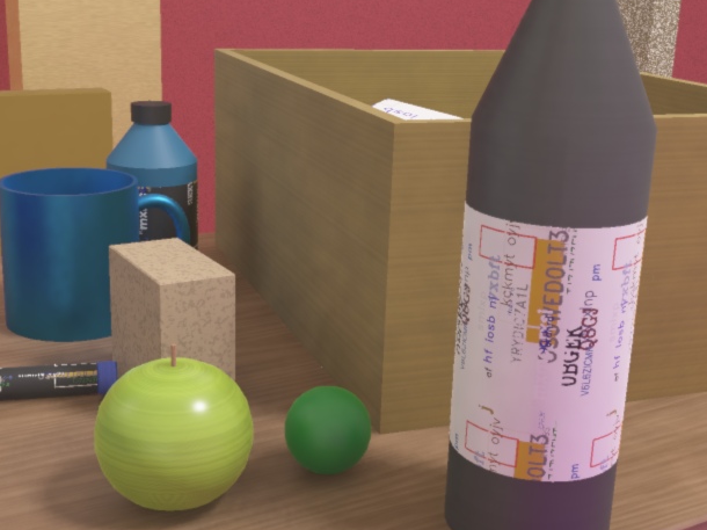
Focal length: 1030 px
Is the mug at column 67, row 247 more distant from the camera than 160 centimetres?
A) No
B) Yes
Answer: A
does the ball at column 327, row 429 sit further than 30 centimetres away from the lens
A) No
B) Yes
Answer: B
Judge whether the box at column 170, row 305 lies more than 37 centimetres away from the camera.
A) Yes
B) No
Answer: A
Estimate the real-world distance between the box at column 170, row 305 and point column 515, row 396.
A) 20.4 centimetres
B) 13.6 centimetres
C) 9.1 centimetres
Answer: A
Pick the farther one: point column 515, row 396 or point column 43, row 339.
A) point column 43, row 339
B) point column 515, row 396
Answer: A
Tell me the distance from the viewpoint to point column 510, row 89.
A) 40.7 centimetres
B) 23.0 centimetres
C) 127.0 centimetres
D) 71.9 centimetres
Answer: A
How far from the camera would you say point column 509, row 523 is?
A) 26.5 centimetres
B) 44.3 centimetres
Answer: B
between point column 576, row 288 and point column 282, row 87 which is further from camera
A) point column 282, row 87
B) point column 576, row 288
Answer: A
